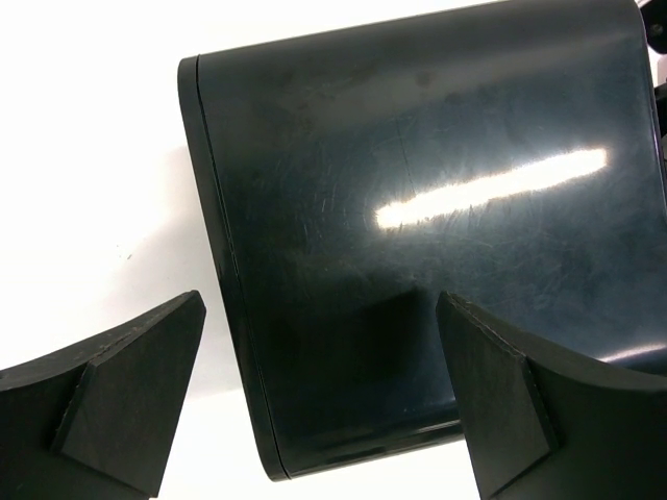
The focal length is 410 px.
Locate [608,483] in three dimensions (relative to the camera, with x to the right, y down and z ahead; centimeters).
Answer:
(4.2, 3.6, 6.3)

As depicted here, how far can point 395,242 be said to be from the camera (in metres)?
0.162

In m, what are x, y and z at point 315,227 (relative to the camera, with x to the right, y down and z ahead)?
(-0.009, -0.009, 0.160)

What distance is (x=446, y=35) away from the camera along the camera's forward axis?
15.9cm

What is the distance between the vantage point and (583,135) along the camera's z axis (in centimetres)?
16.4

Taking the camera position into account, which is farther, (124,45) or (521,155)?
(124,45)

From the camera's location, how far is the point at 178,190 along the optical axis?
1.100ft

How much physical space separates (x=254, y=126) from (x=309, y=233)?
4.6cm

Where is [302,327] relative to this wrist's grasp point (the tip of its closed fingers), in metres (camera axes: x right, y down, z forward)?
(-0.007, 0.012, 0.013)

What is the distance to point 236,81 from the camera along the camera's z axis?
15.6cm

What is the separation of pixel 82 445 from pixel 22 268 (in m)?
0.329

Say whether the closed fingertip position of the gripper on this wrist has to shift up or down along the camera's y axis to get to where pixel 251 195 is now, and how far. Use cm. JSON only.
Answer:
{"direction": "up", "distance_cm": 4.0}

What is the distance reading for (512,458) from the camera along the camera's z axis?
3.53 inches

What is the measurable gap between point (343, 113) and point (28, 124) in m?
0.306

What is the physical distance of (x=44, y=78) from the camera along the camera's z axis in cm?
32.5

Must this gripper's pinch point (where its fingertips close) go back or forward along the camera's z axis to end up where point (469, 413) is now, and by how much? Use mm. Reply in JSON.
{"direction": "back", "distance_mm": 31}

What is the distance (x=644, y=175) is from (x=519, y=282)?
6.8cm

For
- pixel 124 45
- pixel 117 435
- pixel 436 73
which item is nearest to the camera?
pixel 117 435

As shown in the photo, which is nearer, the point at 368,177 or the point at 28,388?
the point at 28,388

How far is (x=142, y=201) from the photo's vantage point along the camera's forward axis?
334mm

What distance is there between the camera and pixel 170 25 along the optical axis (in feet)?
1.074

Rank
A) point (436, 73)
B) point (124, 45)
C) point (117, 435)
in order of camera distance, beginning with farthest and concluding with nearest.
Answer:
point (124, 45) > point (436, 73) > point (117, 435)

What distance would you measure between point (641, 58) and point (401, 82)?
0.325ft

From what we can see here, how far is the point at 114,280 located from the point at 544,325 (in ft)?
1.048

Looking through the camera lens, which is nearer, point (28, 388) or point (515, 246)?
point (28, 388)

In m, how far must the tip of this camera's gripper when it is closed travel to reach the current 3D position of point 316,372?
0.034

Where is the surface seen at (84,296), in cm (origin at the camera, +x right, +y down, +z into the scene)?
(-21.0, 3.8, 33.6)
